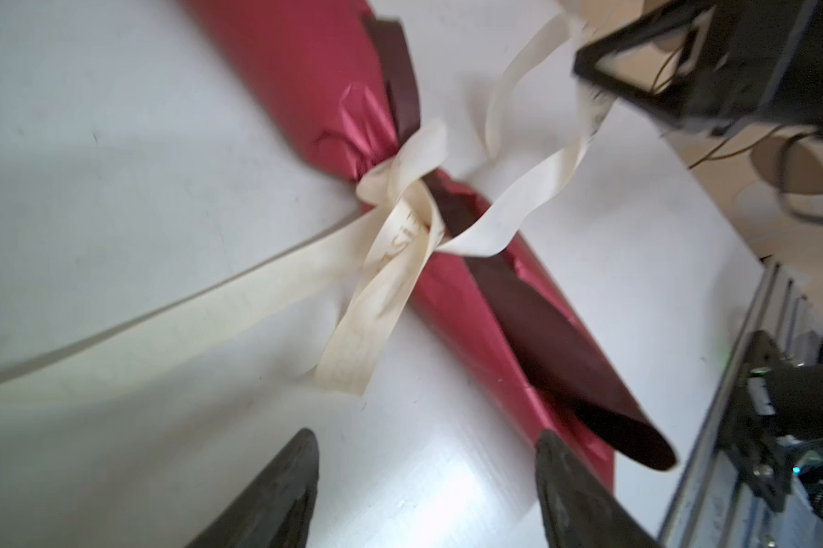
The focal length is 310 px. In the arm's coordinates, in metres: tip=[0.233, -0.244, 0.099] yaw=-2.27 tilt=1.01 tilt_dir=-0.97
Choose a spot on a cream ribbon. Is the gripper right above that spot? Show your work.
Cream ribbon: pixel (388, 243)
Going straight down, the gripper lands at: (358, 449)
Gap right in the picture ≈ -0.006 m (measured in the arm's xy plane; from this camera angle, the point appears right of the landing spot)
Gap up in the picture ≈ 0.091 m
Picture right, in the arm's axes = (cos(yaw), sin(yaw)) = (cos(-2.27), sin(-2.27)) = (-0.644, -0.765)
Picture up, in the arm's axes = (-sin(yaw), cos(yaw)) = (0.765, -0.644)
Move = gap right × picture right + gap up × picture up = -0.006 × (-0.644, -0.765) + 0.091 × (0.765, -0.644) = (0.073, -0.054) m
Target = tip + move = (0.233, -0.244) + (0.073, -0.054) = (0.306, -0.298) m
Distance to move = √(0.073² + (-0.054)²) = 0.091 m
Lined up (within 0.02 m)? 0.091 ≥ 0.02, so no
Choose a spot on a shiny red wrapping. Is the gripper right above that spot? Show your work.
Shiny red wrapping: pixel (296, 46)
Going straight down, the gripper lands at: (358, 449)
Gap right in the picture ≈ -0.071 m
Gap up in the picture ≈ 0.193 m
Picture right, in the arm's axes = (cos(yaw), sin(yaw)) = (cos(-2.27), sin(-2.27)) = (-0.644, -0.765)
Picture up, in the arm's axes = (-sin(yaw), cos(yaw)) = (0.765, -0.644)
Move = gap right × picture right + gap up × picture up = -0.071 × (-0.644, -0.765) + 0.193 × (0.765, -0.644) = (0.193, -0.070) m
Target = tip + move = (0.233, -0.244) + (0.193, -0.070) = (0.426, -0.314) m
Distance to move = √(0.193² + (-0.070)²) = 0.205 m
Lined up (within 0.02 m)? 0.205 ≥ 0.02, so no
